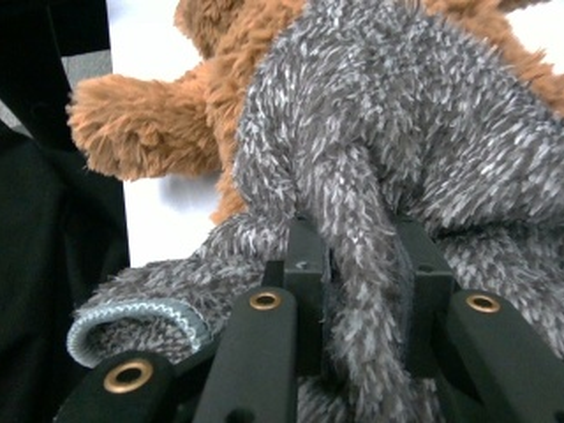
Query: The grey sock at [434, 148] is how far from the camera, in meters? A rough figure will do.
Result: The camera is 0.10 m from the grey sock at [434, 148].
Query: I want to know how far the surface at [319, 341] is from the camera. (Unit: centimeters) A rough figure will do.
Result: It's roughly 8 cm from the lens.
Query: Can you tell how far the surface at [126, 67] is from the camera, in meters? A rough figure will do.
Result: 0.32 m.
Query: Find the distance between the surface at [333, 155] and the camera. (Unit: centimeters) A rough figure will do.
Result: That's 9 cm.
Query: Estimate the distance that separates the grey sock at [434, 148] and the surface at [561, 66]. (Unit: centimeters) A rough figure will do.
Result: It's about 20 cm.
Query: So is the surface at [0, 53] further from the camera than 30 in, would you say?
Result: No.
